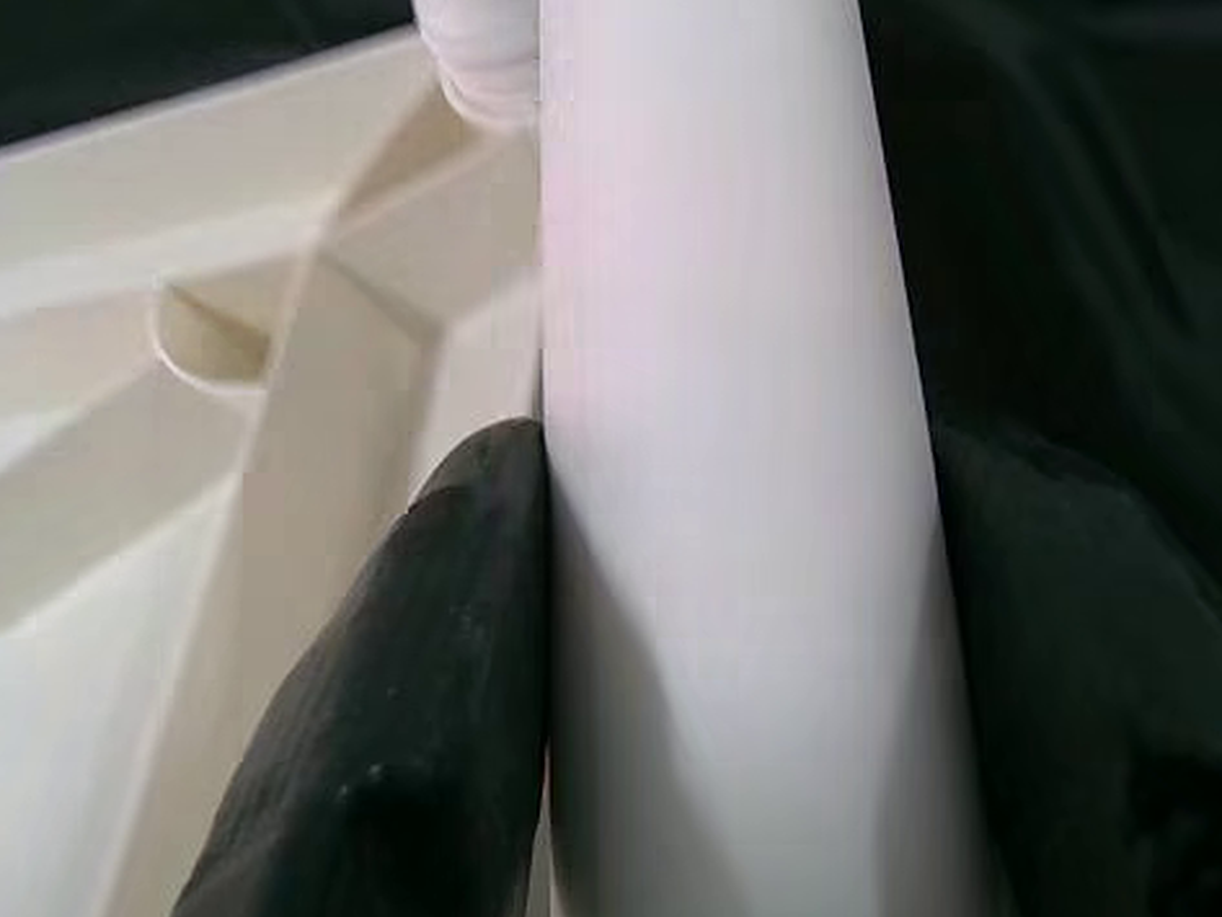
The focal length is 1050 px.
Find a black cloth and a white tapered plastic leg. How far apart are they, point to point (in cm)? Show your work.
Black cloth: pixel (406, 675), depth ≈ 6.1 cm
White tapered plastic leg: pixel (768, 843), depth ≈ 6.8 cm
Gap across the image ≈ 2.6 cm
Depth gap = 6.8 - 6.1 = 0.7 cm
Straight-line distance = √(gap across the image² + depth gap²) = √(2.6² + 0.7²) = 2.7 cm
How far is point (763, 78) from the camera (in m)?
0.094
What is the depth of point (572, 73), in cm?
10.0
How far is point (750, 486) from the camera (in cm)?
7.5
